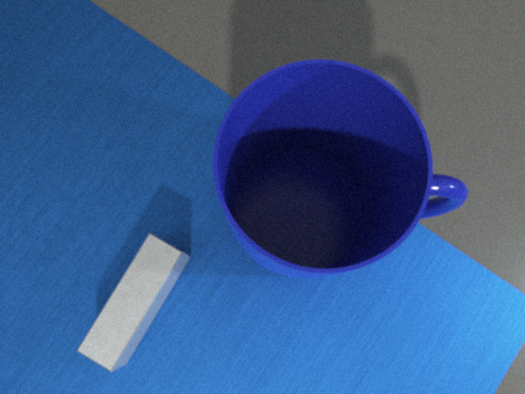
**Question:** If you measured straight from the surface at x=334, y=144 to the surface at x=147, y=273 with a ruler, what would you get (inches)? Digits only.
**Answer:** 5.2

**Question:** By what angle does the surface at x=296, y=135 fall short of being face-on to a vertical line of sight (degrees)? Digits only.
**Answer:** 86

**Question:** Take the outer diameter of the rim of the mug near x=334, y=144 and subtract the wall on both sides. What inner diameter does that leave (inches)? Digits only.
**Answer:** 3.5

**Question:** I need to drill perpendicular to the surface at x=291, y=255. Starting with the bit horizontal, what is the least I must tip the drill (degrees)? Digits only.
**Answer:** 90

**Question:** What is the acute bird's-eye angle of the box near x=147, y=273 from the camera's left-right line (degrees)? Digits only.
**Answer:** 60

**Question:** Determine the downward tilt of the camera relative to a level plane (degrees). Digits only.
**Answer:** 79

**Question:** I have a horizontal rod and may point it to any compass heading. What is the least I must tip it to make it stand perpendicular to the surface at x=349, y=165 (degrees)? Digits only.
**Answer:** 5

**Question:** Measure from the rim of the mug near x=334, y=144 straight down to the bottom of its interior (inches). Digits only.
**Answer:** 4.5

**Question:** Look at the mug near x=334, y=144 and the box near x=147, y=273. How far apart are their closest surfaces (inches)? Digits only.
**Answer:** 1.2

